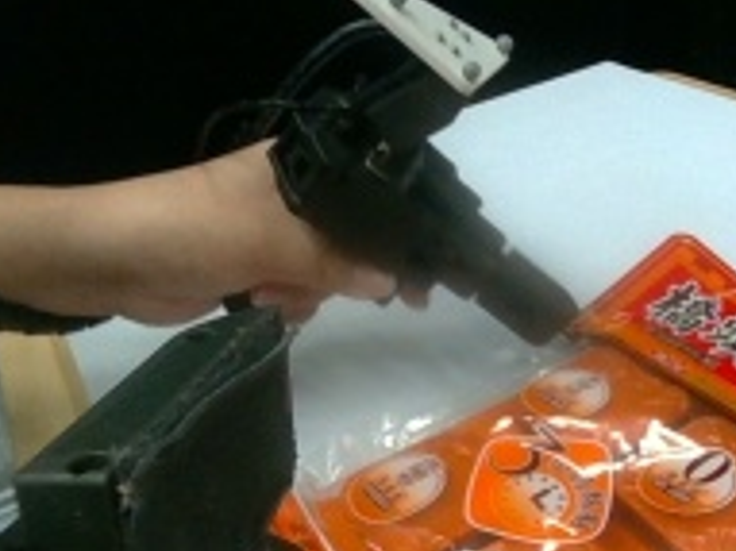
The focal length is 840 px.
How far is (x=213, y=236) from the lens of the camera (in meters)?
0.346

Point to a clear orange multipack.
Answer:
[560,533]

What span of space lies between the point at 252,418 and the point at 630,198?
1.534 feet

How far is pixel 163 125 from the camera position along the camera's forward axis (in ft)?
4.325

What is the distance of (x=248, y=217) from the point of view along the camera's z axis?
34.3 centimetres

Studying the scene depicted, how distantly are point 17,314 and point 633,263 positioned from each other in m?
0.295

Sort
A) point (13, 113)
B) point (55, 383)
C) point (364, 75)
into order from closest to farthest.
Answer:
point (364, 75)
point (55, 383)
point (13, 113)

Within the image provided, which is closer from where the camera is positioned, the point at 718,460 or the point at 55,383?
the point at 718,460

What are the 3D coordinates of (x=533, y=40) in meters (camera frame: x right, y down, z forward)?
(0.303, -0.427, 1.514)

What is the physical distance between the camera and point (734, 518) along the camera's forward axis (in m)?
0.271

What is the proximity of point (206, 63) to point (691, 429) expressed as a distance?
112.0cm

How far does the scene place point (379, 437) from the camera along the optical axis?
36.9 cm

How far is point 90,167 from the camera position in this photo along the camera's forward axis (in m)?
1.303

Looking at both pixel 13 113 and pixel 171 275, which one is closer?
pixel 171 275

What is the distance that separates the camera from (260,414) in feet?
0.288

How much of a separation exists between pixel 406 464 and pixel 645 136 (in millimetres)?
366

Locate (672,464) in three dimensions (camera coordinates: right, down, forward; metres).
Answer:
(0.113, 0.070, 0.294)

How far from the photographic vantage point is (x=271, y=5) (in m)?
1.306
